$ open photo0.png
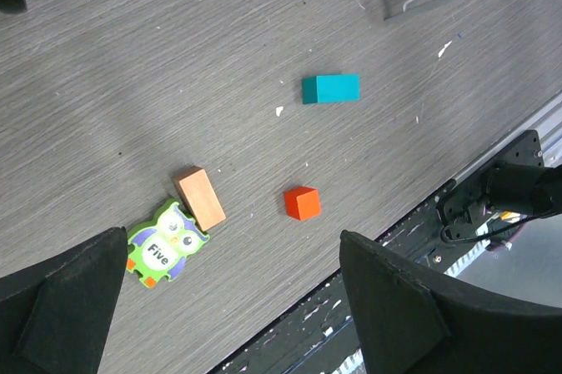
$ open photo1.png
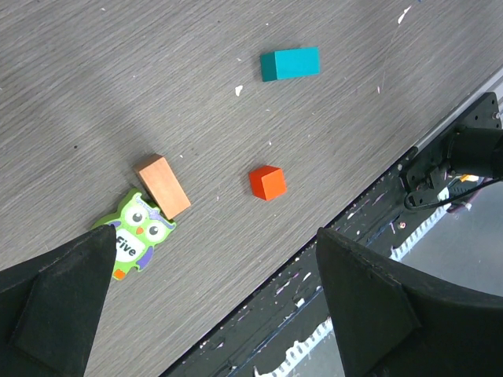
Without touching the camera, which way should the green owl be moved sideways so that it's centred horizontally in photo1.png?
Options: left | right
right

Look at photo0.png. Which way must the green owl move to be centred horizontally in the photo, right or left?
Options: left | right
right

